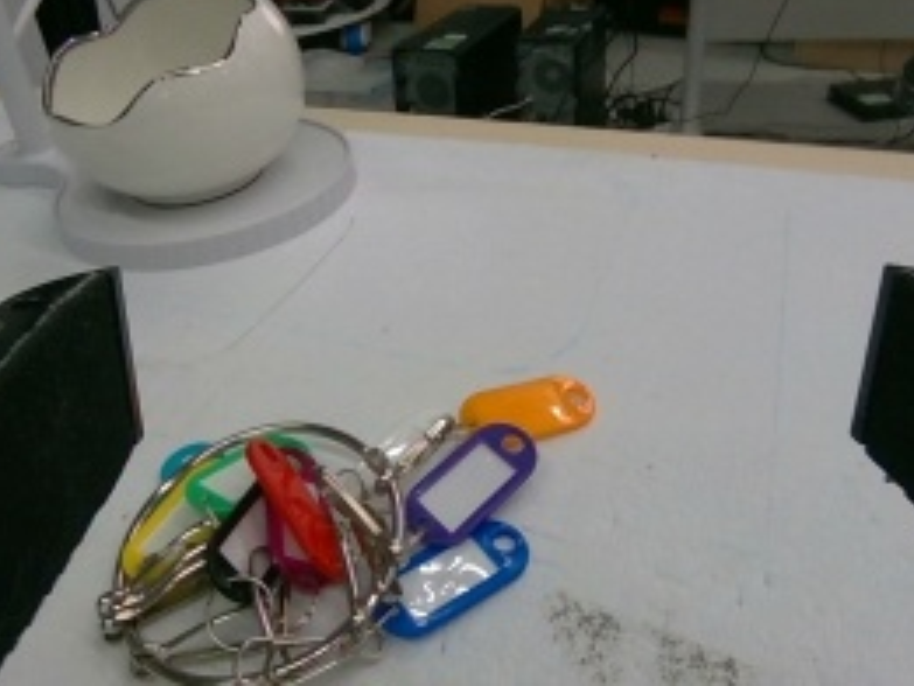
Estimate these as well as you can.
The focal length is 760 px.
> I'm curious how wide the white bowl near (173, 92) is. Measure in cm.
12.4
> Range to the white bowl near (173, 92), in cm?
34.1
